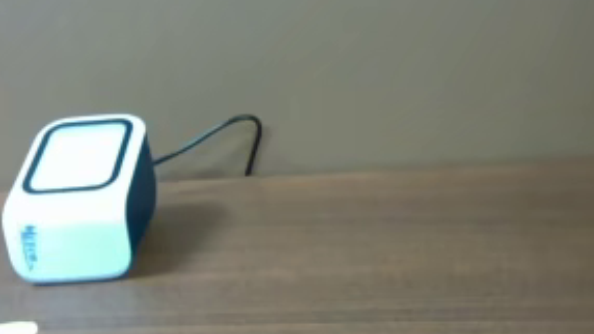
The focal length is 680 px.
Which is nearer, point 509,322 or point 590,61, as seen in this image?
point 509,322

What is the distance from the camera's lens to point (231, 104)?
63.0cm

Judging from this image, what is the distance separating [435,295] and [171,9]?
1.113 feet

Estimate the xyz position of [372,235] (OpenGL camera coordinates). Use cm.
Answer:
(6.0, -5.3, -51.7)

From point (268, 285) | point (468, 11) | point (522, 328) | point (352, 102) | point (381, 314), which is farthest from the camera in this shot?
point (352, 102)

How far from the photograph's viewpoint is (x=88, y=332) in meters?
0.45

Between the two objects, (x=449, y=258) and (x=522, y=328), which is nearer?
(x=522, y=328)

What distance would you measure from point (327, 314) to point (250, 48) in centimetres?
27.2

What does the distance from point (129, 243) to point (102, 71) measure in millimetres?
203

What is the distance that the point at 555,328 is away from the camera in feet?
1.26

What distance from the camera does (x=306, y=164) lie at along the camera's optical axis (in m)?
0.65

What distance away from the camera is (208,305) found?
0.46m

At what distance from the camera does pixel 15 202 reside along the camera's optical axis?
50.1 cm

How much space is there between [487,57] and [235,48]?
22.1 centimetres

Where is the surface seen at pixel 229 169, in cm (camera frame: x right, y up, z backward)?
(-6.2, -0.2, -65.8)

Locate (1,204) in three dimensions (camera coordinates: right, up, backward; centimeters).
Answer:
(-27.3, -3.6, -65.9)

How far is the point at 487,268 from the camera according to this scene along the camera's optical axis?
0.45m

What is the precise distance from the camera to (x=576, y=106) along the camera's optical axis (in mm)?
587

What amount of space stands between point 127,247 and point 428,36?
0.30 meters

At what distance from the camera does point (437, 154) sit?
2.047 feet

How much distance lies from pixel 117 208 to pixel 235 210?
12.1 centimetres

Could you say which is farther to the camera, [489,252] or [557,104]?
[557,104]

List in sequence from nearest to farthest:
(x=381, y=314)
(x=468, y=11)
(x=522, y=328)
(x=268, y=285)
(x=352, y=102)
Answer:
1. (x=522, y=328)
2. (x=381, y=314)
3. (x=268, y=285)
4. (x=468, y=11)
5. (x=352, y=102)
